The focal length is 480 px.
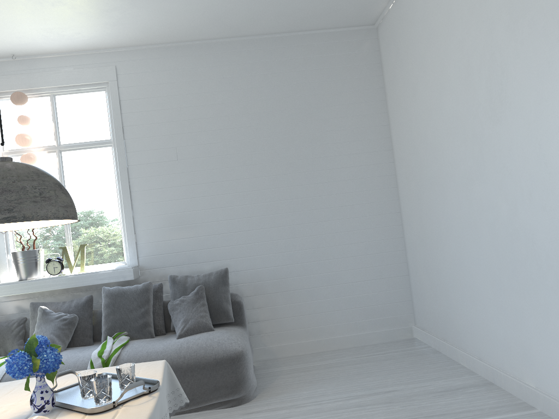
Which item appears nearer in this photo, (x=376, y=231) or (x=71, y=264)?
(x=71, y=264)

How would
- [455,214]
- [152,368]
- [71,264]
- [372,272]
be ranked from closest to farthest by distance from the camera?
1. [152,368]
2. [455,214]
3. [71,264]
4. [372,272]

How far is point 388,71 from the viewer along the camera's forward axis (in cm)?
549

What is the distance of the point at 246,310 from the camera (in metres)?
5.48

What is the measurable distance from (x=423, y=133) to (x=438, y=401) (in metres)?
2.46

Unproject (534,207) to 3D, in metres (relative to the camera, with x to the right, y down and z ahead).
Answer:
(1.63, -0.07, 3.10)

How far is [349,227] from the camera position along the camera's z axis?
5609 millimetres

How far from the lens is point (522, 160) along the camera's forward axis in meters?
3.16

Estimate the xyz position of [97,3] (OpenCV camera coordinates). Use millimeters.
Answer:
(-1658, -1962, 4408)

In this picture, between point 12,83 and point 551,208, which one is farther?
point 12,83

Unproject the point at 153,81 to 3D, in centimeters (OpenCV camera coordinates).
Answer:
(-143, -156, 549)

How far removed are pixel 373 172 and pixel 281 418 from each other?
3.05 metres

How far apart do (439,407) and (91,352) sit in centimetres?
301

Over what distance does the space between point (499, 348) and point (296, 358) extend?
225 cm

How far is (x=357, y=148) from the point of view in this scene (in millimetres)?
5646

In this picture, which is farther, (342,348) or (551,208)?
(342,348)

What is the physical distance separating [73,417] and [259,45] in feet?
14.9

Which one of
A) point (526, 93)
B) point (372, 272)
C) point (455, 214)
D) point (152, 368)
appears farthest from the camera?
point (372, 272)

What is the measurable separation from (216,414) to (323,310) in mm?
2000

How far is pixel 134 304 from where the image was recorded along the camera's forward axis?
15.6 feet

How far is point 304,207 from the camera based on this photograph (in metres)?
5.58

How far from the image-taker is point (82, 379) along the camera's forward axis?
2341 mm

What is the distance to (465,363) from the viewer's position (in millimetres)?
4325
